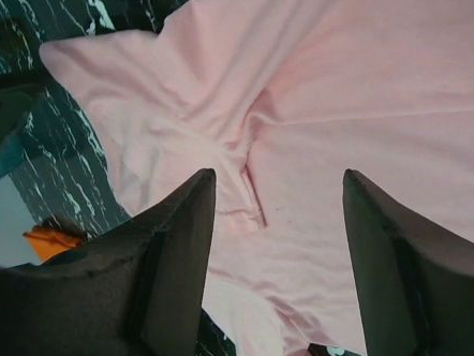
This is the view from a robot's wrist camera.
### How far forward must the end effector still travel before its fingertips come level with the pink cloth near 427,47?
A) 4.4 centimeters B) 8.3 centimeters
B)

### distance left right from fingers to the pink cloth near 427,47?
A) left: 7.5 centimeters B) right: 7.5 centimeters
B)

